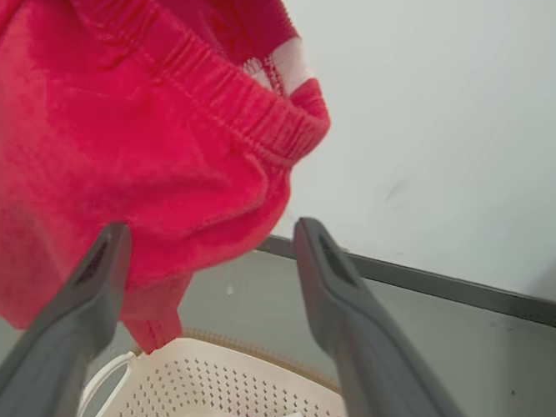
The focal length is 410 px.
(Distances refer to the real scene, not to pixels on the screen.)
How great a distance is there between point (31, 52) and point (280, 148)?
0.248 ft

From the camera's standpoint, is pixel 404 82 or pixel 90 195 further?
pixel 404 82

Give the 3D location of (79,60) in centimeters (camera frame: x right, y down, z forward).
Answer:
(-5.5, -4.2, 10.8)

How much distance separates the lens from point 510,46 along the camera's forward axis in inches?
17.93

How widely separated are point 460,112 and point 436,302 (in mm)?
325

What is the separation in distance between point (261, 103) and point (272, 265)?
0.681 meters

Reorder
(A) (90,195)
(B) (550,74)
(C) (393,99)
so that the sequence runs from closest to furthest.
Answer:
(A) (90,195) → (B) (550,74) → (C) (393,99)

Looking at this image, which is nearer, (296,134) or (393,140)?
(296,134)

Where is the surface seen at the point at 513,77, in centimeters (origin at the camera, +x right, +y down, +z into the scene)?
(23.7, -13.4, 47.1)

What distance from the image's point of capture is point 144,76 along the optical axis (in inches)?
4.43

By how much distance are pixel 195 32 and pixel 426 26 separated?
16.49 inches

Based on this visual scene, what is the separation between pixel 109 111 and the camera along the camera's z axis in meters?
0.111

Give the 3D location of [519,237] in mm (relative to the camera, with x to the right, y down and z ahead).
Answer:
(298, 36, 578)

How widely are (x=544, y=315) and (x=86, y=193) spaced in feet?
2.236

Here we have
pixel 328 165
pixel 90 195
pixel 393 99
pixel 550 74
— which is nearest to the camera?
pixel 90 195

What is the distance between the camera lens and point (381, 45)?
500 mm

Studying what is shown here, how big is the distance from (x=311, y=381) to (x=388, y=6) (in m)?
0.406

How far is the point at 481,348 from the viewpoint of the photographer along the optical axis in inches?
25.24

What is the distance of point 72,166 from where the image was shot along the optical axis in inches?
4.26

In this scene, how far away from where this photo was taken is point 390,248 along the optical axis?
673 millimetres

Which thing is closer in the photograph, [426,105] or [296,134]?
[296,134]

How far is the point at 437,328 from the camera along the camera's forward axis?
0.670m

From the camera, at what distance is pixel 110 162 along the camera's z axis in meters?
0.111
